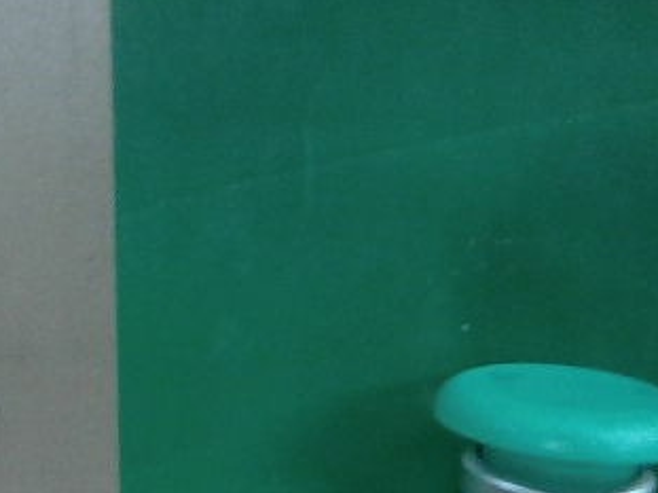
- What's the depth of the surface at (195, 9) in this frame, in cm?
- About 15.5 centimeters from the camera.
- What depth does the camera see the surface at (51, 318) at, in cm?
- I'd estimate 23.4 centimeters.
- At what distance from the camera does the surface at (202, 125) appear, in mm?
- Depth: 157 millimeters.
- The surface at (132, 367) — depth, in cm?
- About 16.1 centimeters.
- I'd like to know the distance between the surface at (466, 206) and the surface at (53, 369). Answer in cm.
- It comes to 12.3 centimeters.
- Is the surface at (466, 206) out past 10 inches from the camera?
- no
